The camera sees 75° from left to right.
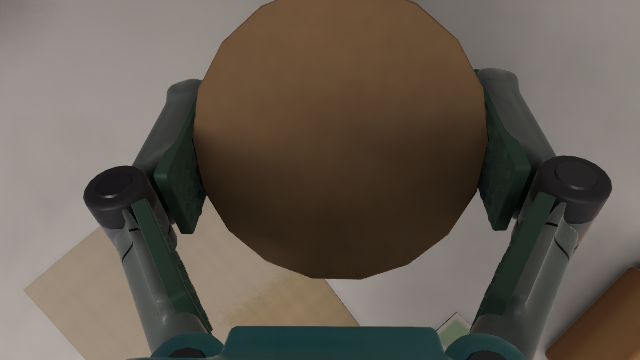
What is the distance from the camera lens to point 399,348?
0.060 m

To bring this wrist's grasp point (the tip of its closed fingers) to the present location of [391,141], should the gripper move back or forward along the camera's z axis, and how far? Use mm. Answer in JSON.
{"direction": "back", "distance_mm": 20}

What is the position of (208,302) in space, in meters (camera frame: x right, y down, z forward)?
(-0.066, 0.073, 0.250)

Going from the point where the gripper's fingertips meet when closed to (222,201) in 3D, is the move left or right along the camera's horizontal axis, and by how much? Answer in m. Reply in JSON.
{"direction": "left", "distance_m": 0.034}

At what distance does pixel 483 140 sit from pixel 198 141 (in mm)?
78

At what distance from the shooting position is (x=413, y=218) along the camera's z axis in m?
0.118

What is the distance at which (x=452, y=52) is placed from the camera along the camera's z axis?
110mm

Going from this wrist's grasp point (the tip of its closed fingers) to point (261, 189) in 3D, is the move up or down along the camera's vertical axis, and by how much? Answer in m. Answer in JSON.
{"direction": "down", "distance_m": 0.023}

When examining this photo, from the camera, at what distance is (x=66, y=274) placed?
0.830 ft

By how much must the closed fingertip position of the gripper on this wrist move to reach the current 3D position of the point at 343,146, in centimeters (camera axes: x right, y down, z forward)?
(0.0, 1.1, -1.9)

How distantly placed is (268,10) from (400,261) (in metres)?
0.078

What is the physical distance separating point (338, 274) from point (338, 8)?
0.073 m

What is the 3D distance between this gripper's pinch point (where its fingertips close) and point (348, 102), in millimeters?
21

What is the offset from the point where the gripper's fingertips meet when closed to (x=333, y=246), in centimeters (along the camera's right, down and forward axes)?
(-0.2, 3.9, -1.4)

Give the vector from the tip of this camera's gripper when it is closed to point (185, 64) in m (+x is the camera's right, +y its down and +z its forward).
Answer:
(-0.080, -0.043, 0.096)

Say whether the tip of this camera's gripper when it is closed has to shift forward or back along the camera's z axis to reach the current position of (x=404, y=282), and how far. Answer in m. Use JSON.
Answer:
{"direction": "forward", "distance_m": 0.107}

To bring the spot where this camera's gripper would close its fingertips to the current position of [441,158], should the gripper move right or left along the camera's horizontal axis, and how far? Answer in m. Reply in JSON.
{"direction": "right", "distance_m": 0.027}

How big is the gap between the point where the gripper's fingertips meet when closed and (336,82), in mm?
22

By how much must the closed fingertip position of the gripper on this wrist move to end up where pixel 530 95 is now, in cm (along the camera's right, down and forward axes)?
(10.5, -2.4, 8.7)

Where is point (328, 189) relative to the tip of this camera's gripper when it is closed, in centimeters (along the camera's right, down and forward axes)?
(-0.4, 2.3, -1.7)
